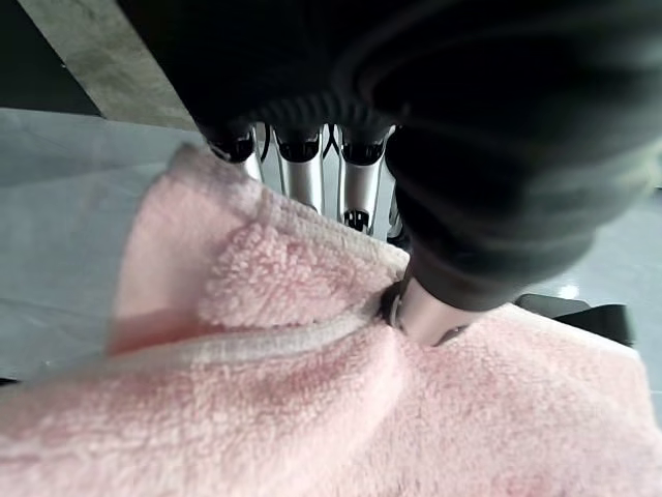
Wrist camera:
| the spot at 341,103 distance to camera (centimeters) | 7.8 |
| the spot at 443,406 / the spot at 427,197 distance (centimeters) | 7.7 |
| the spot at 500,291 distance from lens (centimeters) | 7.5 |
